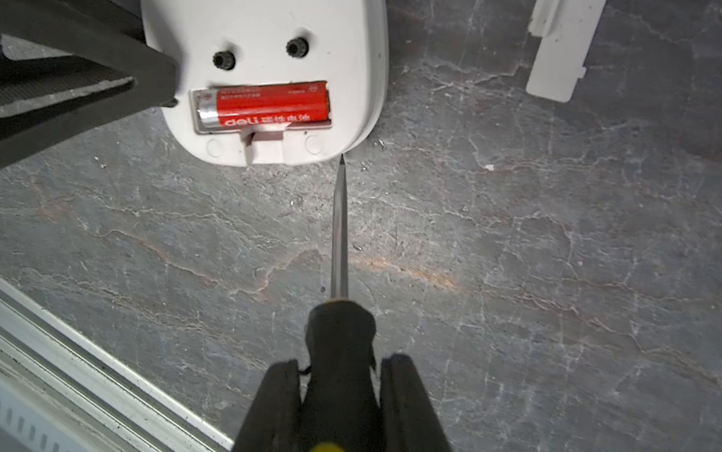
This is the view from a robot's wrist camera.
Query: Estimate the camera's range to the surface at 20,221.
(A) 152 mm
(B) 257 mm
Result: B
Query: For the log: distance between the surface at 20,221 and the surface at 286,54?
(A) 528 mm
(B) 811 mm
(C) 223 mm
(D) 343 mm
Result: C
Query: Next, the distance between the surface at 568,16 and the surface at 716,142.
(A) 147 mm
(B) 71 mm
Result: B
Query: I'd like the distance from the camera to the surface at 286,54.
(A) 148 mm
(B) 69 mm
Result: A
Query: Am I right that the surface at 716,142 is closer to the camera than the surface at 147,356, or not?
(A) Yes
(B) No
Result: A
